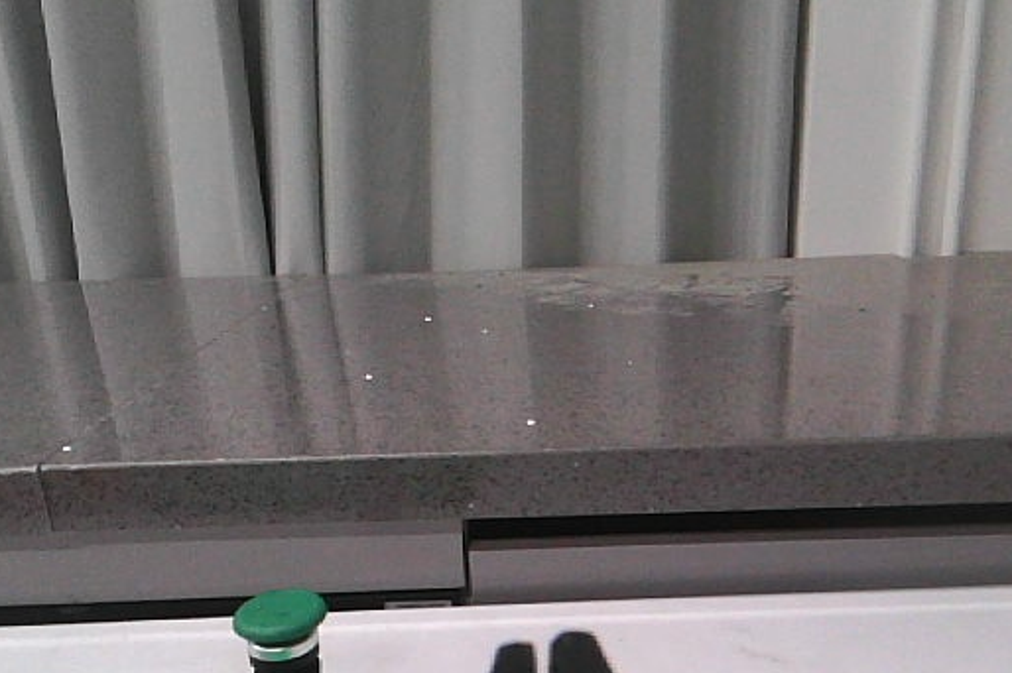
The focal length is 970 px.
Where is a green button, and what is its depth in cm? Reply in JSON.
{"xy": [278, 616], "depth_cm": 40.9}
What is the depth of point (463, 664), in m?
0.510
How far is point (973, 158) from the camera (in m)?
1.068
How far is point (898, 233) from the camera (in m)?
1.100
